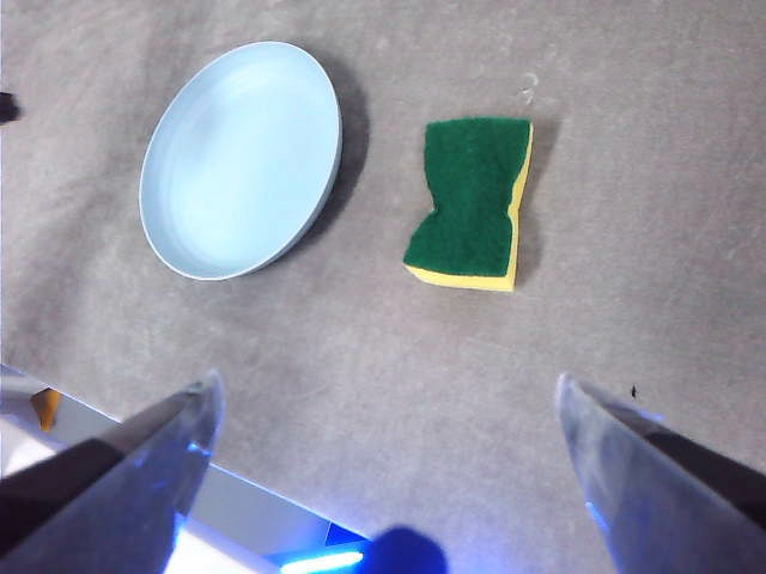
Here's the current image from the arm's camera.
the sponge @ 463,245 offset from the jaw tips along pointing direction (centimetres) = 18.6
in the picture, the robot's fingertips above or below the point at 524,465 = above
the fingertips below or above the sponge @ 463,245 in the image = below
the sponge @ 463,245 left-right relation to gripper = right
